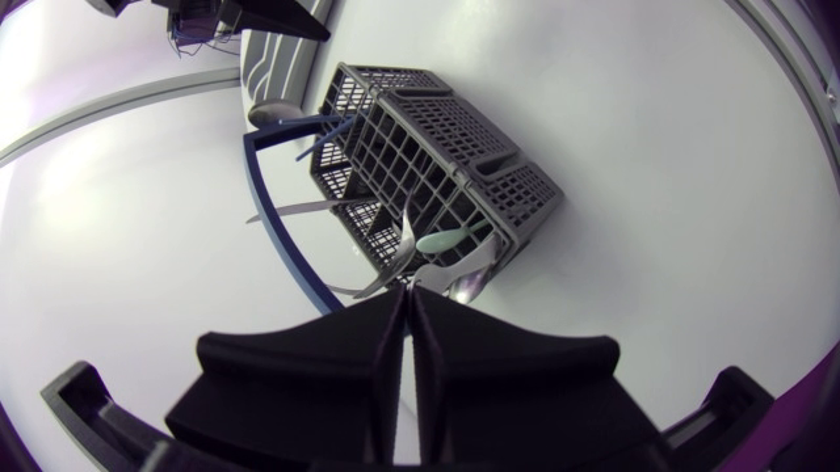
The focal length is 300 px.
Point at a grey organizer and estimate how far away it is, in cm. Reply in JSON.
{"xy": [421, 142], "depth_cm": 19.9}
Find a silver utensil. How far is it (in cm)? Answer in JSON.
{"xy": [307, 207], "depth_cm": 30.2}
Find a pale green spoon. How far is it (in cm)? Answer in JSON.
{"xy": [436, 243], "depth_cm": 18.0}
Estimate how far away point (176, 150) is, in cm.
82.0
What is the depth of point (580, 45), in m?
0.20
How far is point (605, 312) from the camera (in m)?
0.24
